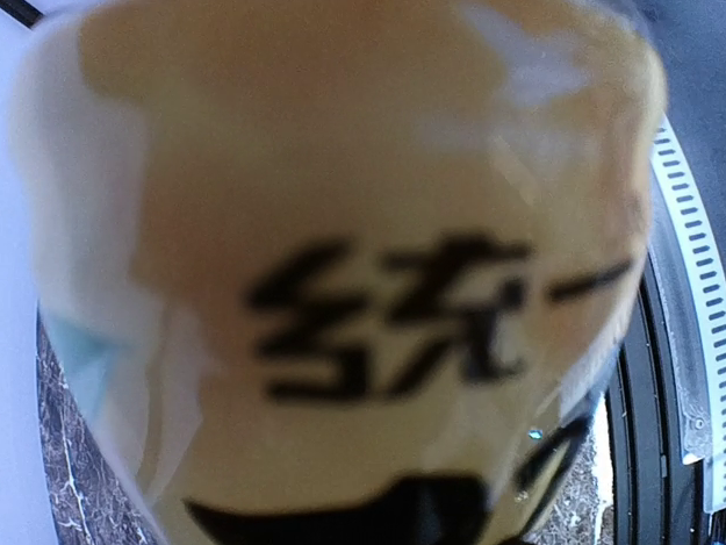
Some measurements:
> how about pixel (680, 416), is it farther than 4 inches from the camera
(yes/no)
yes
> Could you estimate how far pixel (694, 248) is from the camera? (Unit: inches) Number only.
9.5
> Compute the depth of pixel (604, 398) in camera coordinates. (Unit: inches) Number only.
9.8
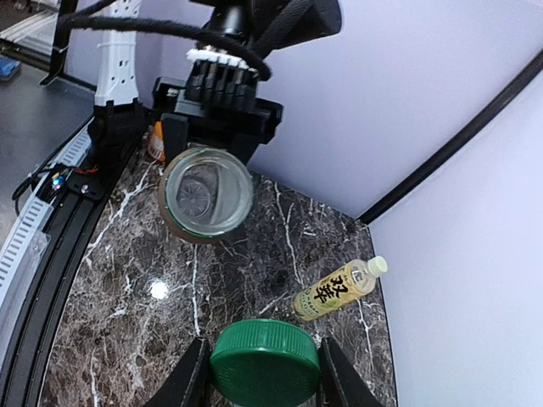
> how about pixel (500, 142), is it farther than 12 inches from the camera
(yes/no)
yes
> Could you estimate how far pixel (369, 308) is from the camera? (Unit: inches) Number only.
26.2
> Compute the depth of pixel (445, 25) in camera coordinates. (Unit: inches) Number only.
18.3
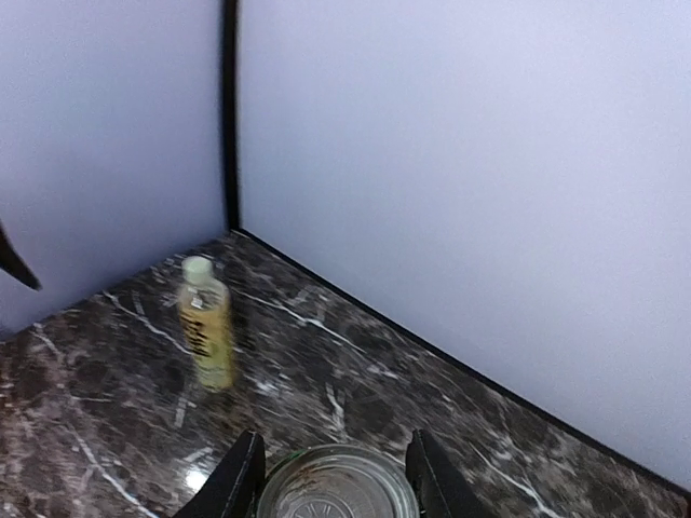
> how about pixel (296, 268), is it farther than 50 inches from the camera
(yes/no)
no
> Could you estimate how far pixel (482, 393) is from the camera? (Unit: inches) Number only.
20.9
> Compute the depth of pixel (422, 246) in camera coordinates. (Unit: inches) Number only.
22.6
